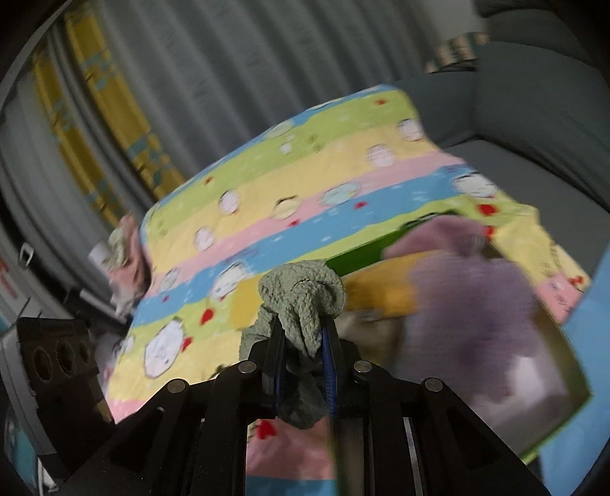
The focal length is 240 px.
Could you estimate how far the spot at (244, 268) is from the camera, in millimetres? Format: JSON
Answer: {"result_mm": 515}
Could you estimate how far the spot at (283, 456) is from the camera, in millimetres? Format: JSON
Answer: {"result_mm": 192}
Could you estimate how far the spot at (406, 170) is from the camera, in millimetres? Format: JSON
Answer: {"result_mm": 515}
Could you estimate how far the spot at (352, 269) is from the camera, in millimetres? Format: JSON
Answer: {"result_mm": 296}
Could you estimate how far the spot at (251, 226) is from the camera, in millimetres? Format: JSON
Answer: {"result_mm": 656}
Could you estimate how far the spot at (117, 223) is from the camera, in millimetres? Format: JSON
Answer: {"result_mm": 1048}
